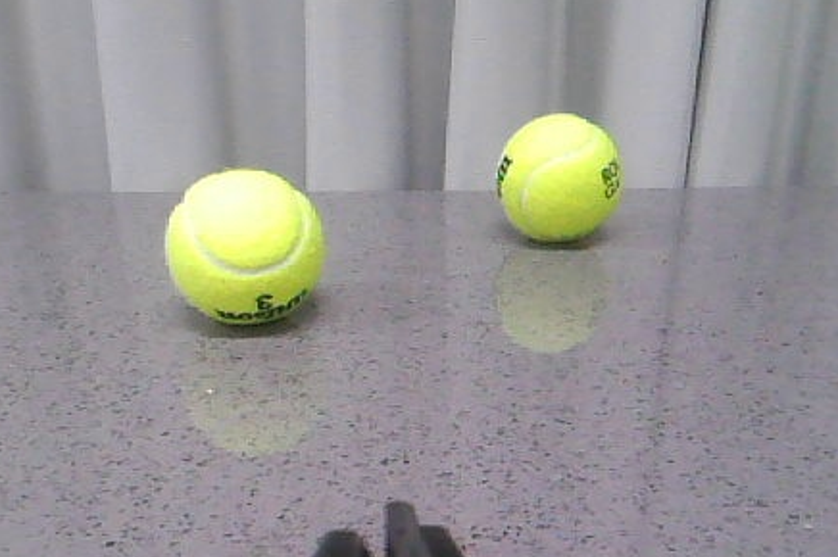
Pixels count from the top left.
Hey, how wide's the ball at (x=245, y=235)? (in mm) Roughly is fine.
66 millimetres
Camera distance of the ball at (x=245, y=235)? (in mm) Roughly is fine.
383 millimetres
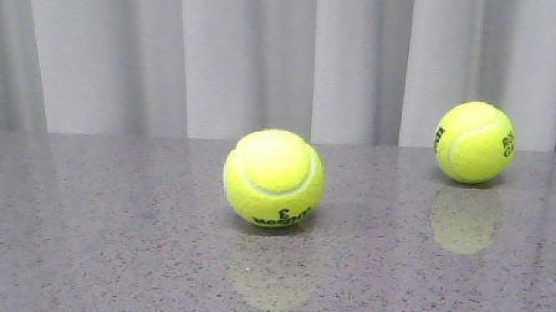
Camera distance of the ball at (x=473, y=143)? (in mm) Roughly is fine.
492 millimetres
